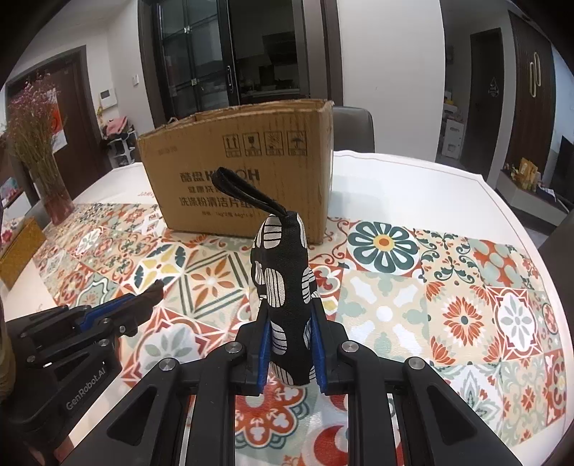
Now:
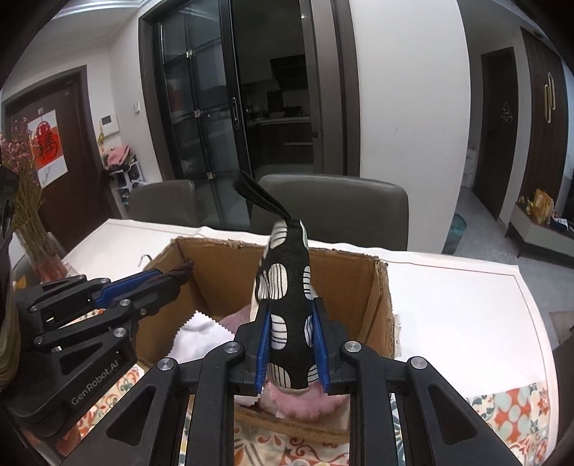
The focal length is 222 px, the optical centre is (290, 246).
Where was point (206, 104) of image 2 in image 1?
[202, 74]
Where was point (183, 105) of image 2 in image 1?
[181, 77]
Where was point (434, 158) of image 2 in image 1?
[412, 115]
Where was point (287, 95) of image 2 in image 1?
[278, 69]
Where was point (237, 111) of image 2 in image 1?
[232, 78]
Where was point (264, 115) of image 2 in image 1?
[256, 88]
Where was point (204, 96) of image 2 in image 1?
[200, 70]
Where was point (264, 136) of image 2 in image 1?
hidden
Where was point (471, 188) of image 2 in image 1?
[459, 159]
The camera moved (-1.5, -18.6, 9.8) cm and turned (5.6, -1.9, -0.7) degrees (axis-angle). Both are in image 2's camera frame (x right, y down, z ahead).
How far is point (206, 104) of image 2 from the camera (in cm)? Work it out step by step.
Same point in image 1: (202, 74)
Lens distortion: too large to triangulate
Depth ≈ 123.3 cm
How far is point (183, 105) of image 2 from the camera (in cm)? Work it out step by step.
Same point in image 1: (181, 77)
Lens distortion: too large to triangulate
Depth ≈ 127.6 cm
